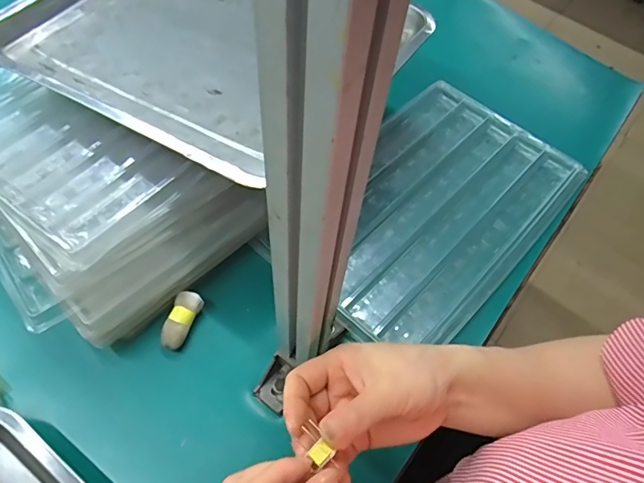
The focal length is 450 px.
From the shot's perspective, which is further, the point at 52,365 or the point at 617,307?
the point at 617,307

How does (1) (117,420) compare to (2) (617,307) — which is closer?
(1) (117,420)

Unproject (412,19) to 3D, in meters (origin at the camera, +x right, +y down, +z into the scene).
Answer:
(0.091, -0.223, 0.453)

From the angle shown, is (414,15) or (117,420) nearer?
(117,420)

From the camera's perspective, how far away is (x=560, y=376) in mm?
315

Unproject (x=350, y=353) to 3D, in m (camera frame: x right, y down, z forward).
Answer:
(0.018, 0.073, 0.294)

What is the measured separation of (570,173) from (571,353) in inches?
9.83

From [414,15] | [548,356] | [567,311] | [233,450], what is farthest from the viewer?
[567,311]

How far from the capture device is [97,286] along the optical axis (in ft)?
1.16

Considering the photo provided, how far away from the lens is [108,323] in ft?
1.19

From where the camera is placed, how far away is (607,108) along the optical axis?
2.012ft

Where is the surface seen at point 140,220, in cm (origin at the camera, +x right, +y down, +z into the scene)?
(-14.3, -1.6, 35.5)

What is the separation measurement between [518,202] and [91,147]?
42.7 centimetres

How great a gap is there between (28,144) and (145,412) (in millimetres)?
254

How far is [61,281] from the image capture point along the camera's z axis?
0.34 m

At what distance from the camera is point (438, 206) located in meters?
0.47

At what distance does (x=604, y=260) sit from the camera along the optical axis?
133.9cm

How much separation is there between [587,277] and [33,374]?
1.38 m

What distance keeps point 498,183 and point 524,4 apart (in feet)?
6.39

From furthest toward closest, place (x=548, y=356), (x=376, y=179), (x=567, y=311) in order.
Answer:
(x=567, y=311) > (x=376, y=179) > (x=548, y=356)

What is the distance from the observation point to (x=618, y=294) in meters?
1.31

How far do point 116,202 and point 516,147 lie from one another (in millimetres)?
437

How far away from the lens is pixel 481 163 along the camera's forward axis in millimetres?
520
